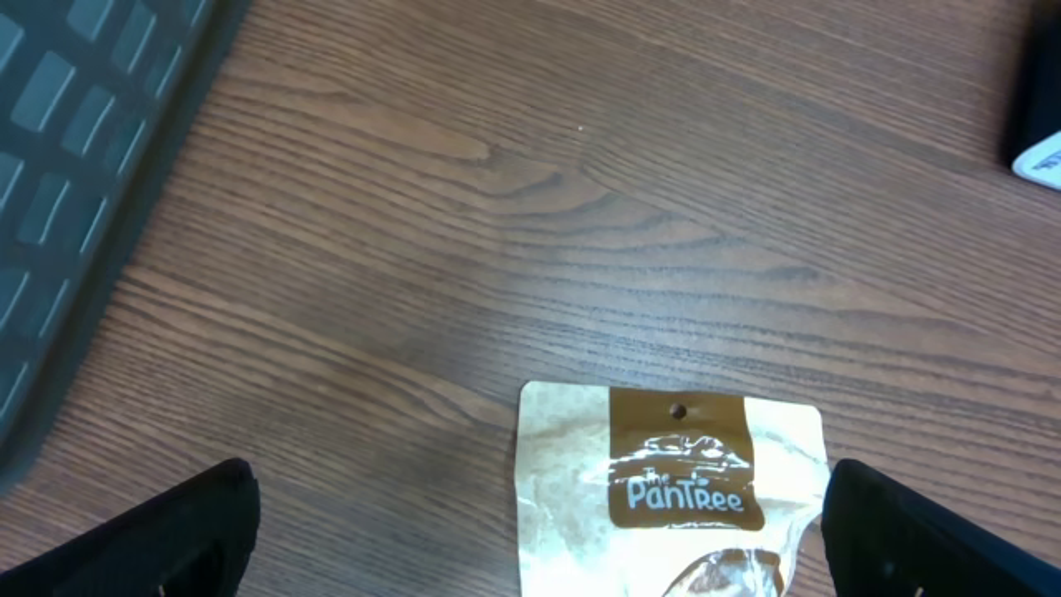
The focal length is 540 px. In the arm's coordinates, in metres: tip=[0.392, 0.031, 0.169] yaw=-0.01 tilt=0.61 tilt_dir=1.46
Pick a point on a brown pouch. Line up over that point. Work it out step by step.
Brown pouch: pixel (672, 481)
Spot straight below the gripper: (503, 418)
Error right in the image ≈ 0.076 m
Error up in the image ≈ -0.026 m
Image right, in the arm's axes = (cos(yaw), sin(yaw)) = (cos(-0.01), sin(-0.01)) = (1.000, -0.010)
Image up, in the arm's axes = (-sin(yaw), cos(yaw)) = (0.010, 1.000)
Move = error right × image right + error up × image up = 0.076 × (1.000, -0.010) + (-0.026) × (0.010, 1.000) = (0.076, -0.027) m
Goal = tip + move = (0.392, 0.031) + (0.076, -0.027) = (0.468, 0.004) m
Length of the move = √(0.076² + (-0.027)²) = 0.081 m
Lined up before moving (within 0.02 m)? 0.081 ≥ 0.02, so no
